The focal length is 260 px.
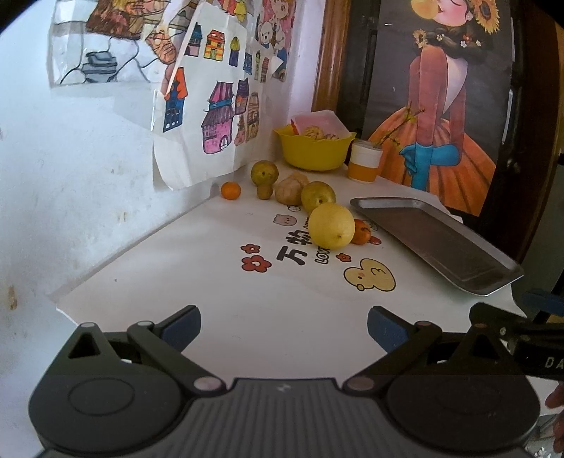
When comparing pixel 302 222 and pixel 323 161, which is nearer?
pixel 302 222

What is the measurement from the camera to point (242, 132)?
1.411 feet

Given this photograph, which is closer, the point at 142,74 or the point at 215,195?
the point at 142,74

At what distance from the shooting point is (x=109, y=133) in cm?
18.4

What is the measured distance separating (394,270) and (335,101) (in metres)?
0.610

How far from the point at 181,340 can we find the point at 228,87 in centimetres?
36.0

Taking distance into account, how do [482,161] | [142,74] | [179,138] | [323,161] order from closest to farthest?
1. [142,74]
2. [179,138]
3. [323,161]
4. [482,161]

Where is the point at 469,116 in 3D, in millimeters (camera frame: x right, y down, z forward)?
(717, -495, 731)

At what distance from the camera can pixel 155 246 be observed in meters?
0.260

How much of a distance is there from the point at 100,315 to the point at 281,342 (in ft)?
0.470

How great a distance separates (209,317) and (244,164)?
37.7 cm

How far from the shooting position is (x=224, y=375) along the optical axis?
0.494 feet

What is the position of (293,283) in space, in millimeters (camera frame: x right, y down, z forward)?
(9, 37, 247)

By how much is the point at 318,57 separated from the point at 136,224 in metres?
0.707

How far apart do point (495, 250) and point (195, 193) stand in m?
0.503

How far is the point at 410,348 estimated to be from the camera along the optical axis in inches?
2.86

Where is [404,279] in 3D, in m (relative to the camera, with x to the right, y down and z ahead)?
(0.138, 0.040, 0.276)

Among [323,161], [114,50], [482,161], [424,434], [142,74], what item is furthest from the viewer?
[482,161]

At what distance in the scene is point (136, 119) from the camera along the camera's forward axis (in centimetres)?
21.1

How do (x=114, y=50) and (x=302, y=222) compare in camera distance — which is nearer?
(x=114, y=50)

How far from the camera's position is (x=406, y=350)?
0.072 m

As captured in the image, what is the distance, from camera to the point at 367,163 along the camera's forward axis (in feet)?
2.005

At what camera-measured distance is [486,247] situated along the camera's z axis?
35.7cm
